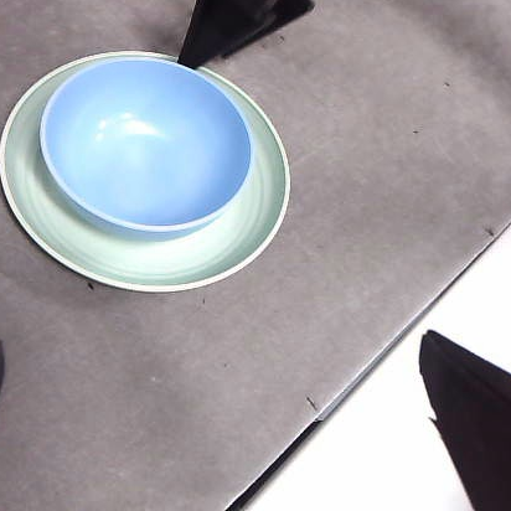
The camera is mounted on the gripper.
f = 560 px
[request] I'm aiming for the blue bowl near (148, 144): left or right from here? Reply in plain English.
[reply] Confirmed: left.
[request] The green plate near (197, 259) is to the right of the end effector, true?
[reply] No
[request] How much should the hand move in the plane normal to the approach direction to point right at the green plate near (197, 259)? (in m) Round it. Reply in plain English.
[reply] Move 0.01 m to the left and 0.09 m down.
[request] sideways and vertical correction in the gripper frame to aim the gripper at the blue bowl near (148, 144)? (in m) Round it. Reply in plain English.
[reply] To center the blue bowl near (148, 144) on the tool axis, the gripper moves 0.05 m to the left and 0.03 m down.
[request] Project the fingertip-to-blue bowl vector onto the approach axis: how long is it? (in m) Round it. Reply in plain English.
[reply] Approx. 0.31 m.
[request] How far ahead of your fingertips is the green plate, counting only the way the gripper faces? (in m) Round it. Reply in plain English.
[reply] I'd say 0.25 m.
